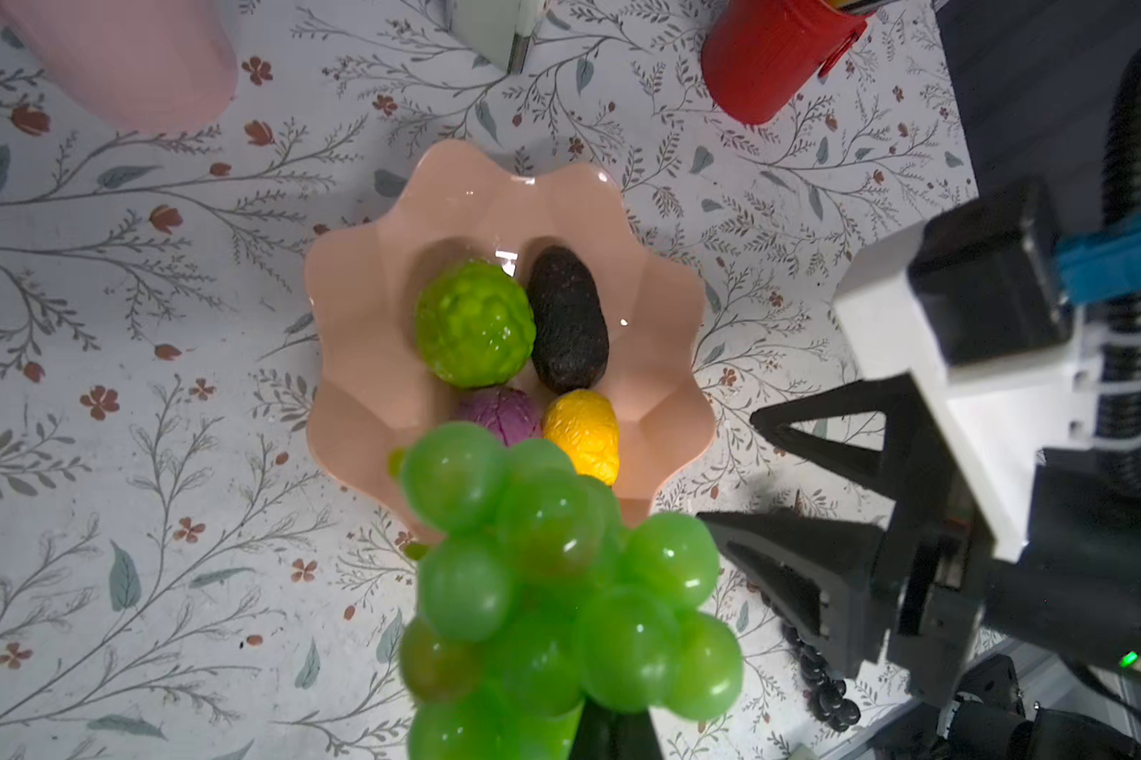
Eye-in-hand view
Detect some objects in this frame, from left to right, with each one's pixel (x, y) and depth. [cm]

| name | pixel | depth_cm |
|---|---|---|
| pink scalloped bowl | [376, 396] | 28.7 |
| green round fruit | [453, 478] | 9.1 |
| green round fruit | [475, 327] | 27.0 |
| purple fruit | [508, 413] | 28.3 |
| yellow fruit | [583, 424] | 30.1 |
| red cup | [759, 54] | 39.4 |

